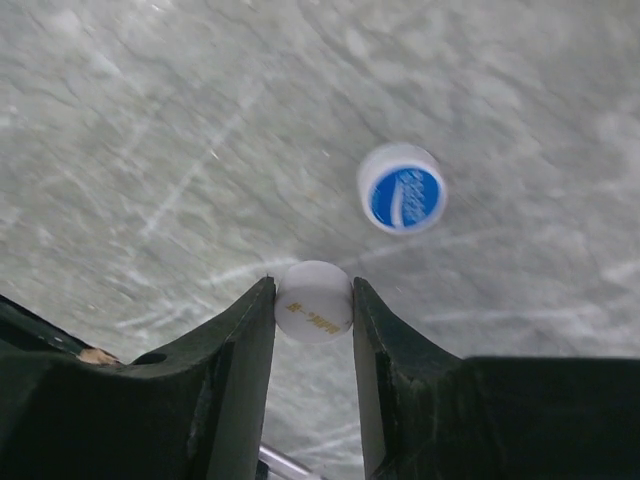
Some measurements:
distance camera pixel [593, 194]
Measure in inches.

around 6.0 in

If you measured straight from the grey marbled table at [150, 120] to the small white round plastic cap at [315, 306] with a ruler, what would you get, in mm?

around 88 mm

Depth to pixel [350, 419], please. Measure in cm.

around 23.5 cm

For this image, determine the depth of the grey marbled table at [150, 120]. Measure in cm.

around 13.8 cm

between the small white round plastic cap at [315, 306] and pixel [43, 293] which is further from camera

pixel [43, 293]

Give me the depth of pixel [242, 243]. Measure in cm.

around 16.6 cm

